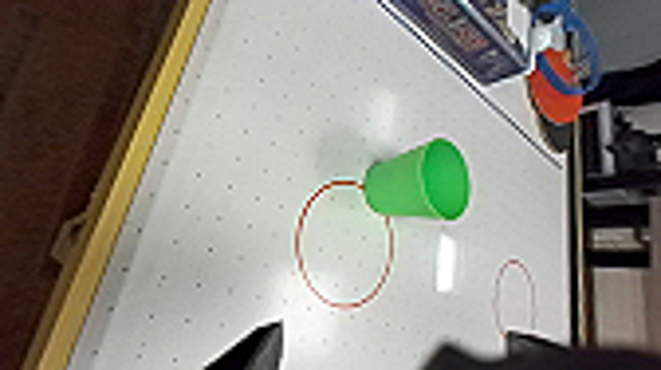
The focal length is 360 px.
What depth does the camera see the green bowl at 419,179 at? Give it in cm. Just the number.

31.0

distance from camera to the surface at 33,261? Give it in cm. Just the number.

79.7

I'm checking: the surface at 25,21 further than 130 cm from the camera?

no

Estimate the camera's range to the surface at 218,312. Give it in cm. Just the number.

27.2

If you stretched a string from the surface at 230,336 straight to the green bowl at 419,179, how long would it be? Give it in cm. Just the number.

20.0

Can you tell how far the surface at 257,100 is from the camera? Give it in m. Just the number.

0.317

